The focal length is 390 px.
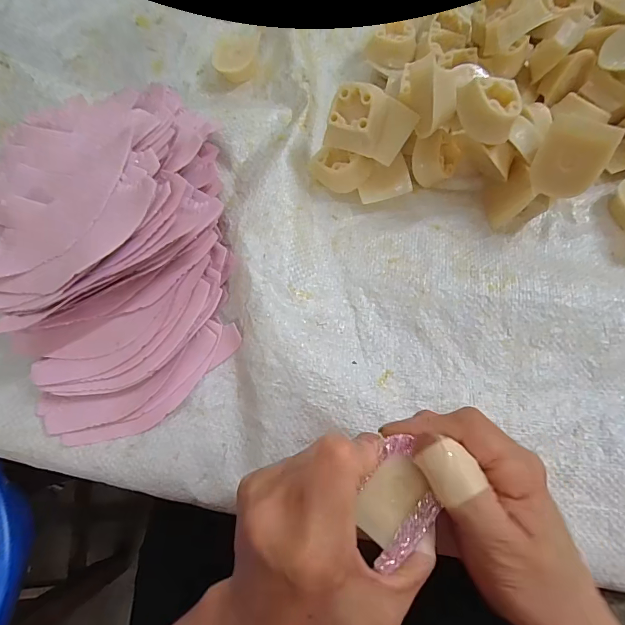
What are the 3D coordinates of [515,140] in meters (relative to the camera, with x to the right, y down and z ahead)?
(0.136, -0.115, 0.260)

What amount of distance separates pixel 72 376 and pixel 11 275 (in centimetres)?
6.8

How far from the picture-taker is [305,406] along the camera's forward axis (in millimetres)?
243

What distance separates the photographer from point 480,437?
171 mm

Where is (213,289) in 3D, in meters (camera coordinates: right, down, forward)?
(-0.066, -0.015, 0.259)

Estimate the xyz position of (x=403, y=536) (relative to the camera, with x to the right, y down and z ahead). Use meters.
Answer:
(0.040, 0.099, 0.173)

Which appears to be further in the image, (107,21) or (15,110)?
(107,21)

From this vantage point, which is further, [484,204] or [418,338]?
[484,204]

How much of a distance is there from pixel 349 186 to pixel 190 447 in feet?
0.70

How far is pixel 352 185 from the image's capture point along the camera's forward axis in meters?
0.29

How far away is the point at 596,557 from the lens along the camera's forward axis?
0.23 meters

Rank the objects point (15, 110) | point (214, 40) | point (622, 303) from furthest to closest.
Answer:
point (214, 40) → point (15, 110) → point (622, 303)

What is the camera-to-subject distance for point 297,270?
27.3cm

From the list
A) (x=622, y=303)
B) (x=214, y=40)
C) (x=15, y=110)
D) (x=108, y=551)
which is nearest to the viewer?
(x=622, y=303)

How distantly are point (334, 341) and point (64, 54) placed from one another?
362 mm

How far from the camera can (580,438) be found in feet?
0.81

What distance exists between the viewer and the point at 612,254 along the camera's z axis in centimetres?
29.0

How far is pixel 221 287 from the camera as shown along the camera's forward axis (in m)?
0.27

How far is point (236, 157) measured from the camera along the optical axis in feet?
1.01

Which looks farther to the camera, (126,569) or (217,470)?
(126,569)

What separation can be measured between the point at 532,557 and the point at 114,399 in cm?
23.7

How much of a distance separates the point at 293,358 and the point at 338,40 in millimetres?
295

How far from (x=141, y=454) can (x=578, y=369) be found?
0.957 ft
